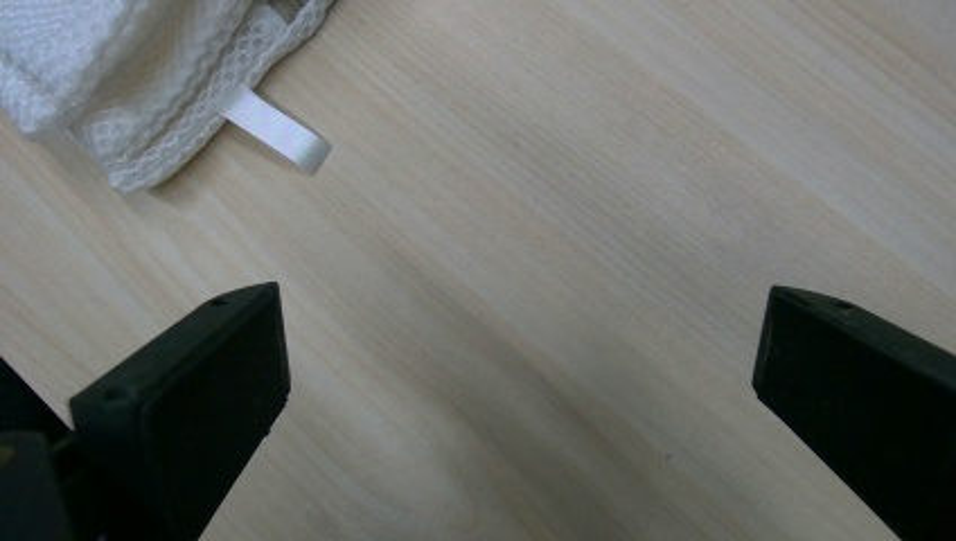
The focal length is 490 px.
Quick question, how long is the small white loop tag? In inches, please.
1.3 inches
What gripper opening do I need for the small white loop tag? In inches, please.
0.4 inches
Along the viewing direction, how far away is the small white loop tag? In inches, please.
5.7 inches
